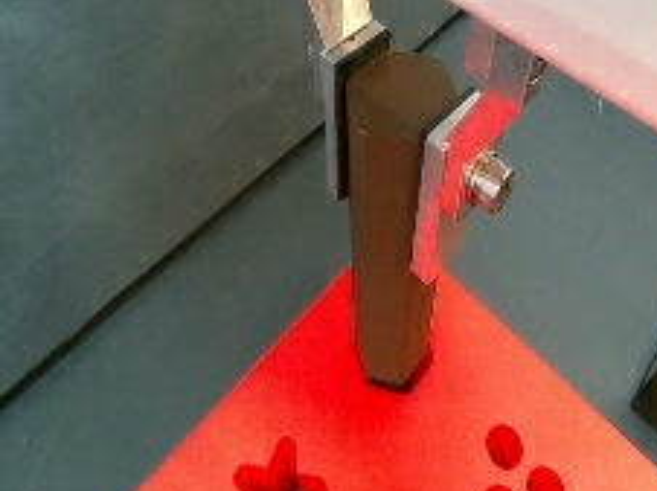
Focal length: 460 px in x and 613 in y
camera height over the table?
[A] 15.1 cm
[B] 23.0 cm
B
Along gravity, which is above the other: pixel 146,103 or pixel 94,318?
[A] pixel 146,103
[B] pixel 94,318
A
